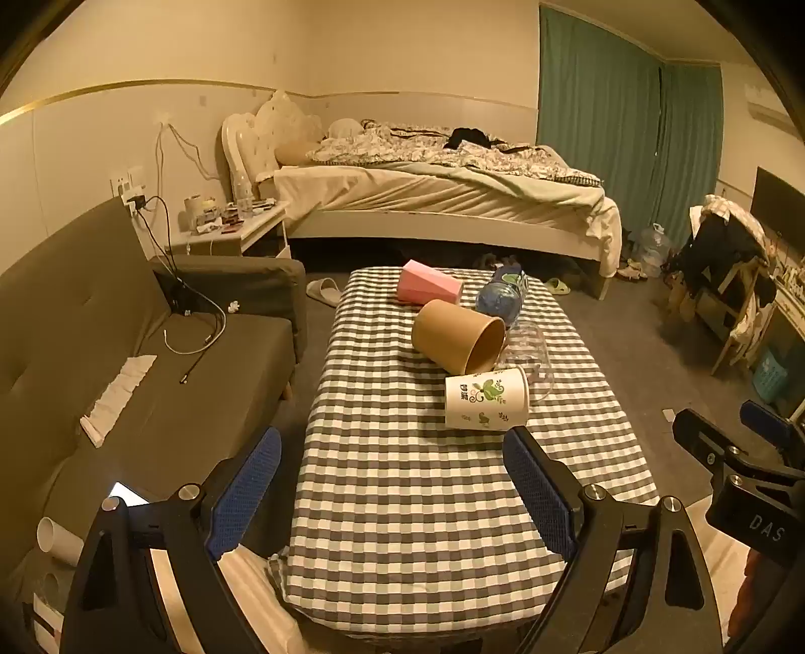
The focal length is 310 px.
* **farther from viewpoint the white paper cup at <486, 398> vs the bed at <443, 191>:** The bed.
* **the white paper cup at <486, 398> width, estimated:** 2.3 inches.
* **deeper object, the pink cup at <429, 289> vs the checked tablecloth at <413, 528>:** The pink cup.
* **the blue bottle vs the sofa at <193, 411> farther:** The sofa.
